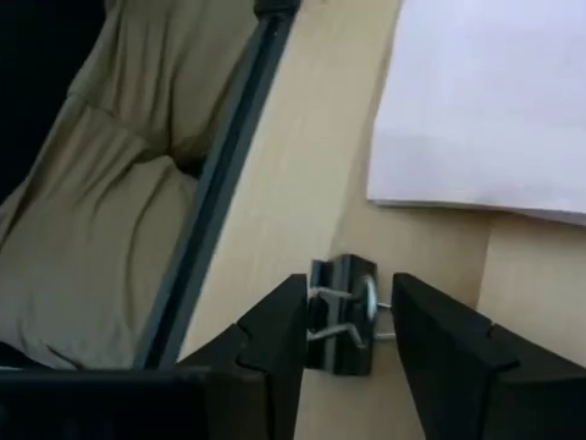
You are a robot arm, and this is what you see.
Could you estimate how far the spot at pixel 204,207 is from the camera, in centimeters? 16.2 centimeters
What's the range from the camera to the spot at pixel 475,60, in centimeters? 12.7 centimeters
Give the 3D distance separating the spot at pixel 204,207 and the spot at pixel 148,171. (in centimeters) 34.3 centimeters
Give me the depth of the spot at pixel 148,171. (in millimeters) 473 millimeters
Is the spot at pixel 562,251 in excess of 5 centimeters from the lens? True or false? true
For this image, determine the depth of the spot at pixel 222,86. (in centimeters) 50.9 centimeters
